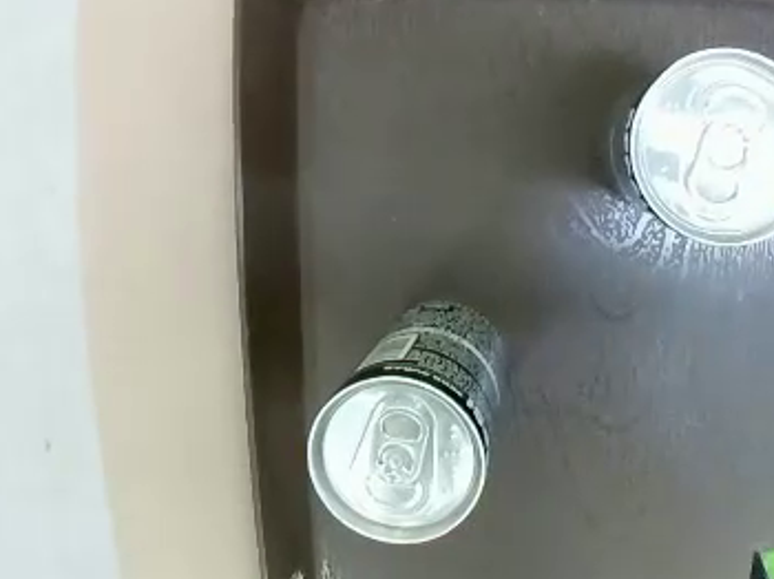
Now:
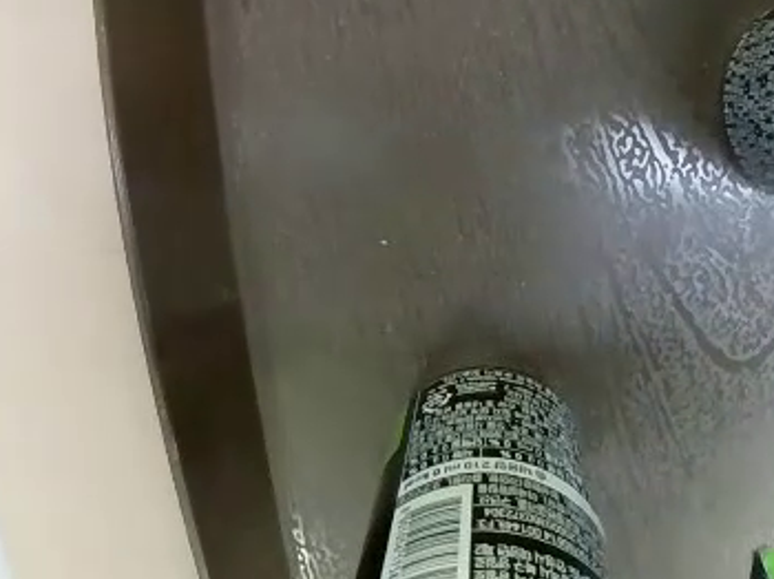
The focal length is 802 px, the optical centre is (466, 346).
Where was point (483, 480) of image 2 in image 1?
[428, 339]
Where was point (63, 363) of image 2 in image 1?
[173, 283]
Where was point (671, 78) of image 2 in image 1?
[577, 130]
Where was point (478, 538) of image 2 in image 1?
[417, 353]
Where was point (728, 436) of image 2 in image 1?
[611, 371]
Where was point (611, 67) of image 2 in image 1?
[540, 121]
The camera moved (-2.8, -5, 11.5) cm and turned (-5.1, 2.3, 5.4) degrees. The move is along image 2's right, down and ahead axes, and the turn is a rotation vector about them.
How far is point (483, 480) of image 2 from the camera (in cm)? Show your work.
In image 1: (428, 339)
Lens distortion: small
Corrected for the turn = (428, 339) rotated by (5.1, -2.3, -5.4) degrees = (392, 273)
Parallax in y = 273 - 480 = -207 px
Pixels from centre = 273 - 346 = -73 px
Depth = (focal length × move down - pixels from centre × move ahead) / parallax = (802 × (-5) - (-73) × 11.5) / (-207) = (-4010 - (-839.5)) / (-207) = -3170.5 / (-207) = 15.3 cm
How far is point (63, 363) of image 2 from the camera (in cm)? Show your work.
In image 1: (173, 283)
Lens distortion: too large to triangulate
Estimated depth ≈ 21.8 cm
